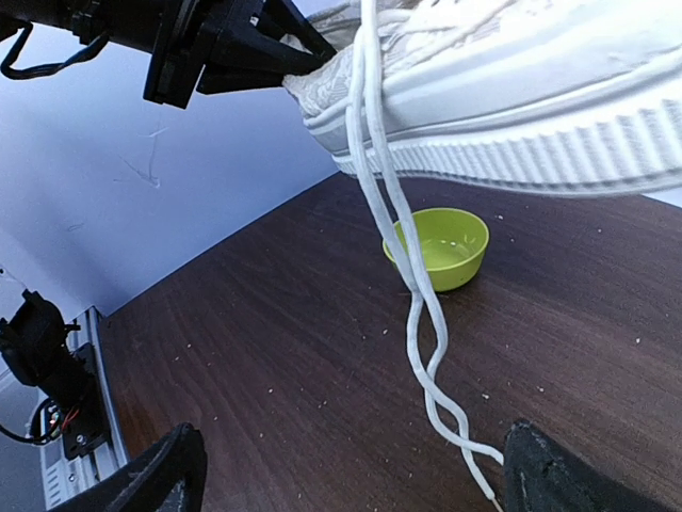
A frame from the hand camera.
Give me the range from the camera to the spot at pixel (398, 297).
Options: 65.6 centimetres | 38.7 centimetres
38.7 centimetres
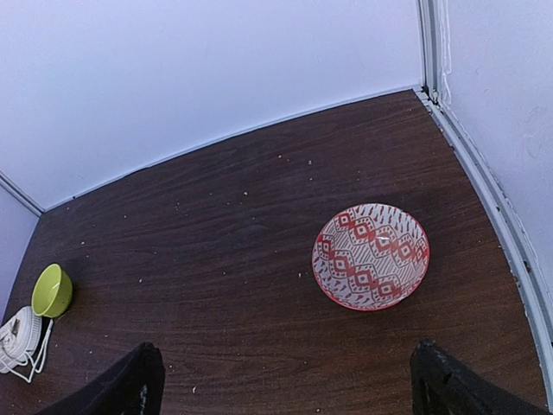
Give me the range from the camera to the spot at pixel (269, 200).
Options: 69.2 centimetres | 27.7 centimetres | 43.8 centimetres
43.8 centimetres
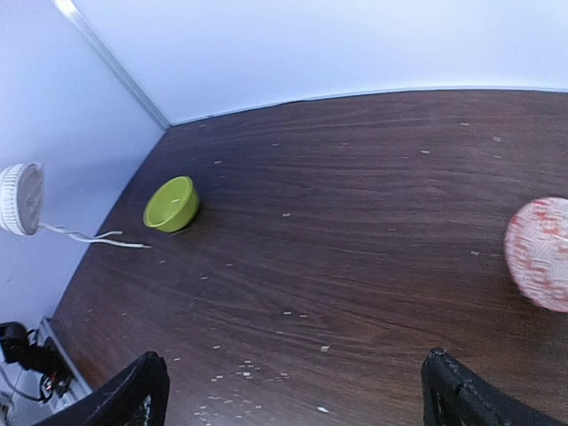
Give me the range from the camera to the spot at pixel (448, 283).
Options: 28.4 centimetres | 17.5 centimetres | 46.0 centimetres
28.4 centimetres
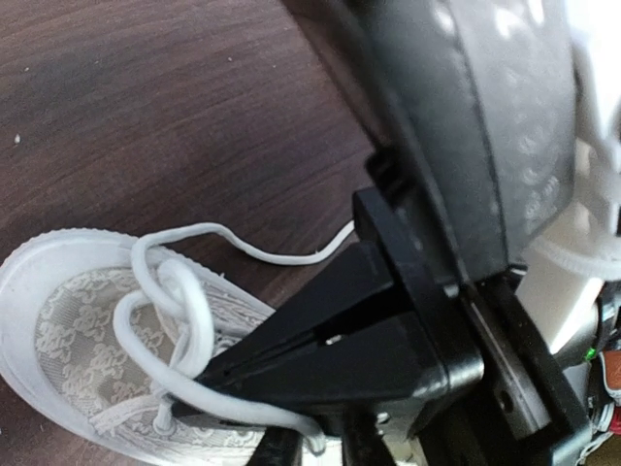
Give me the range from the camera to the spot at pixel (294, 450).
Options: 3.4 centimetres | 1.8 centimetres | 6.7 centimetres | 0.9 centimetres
6.7 centimetres
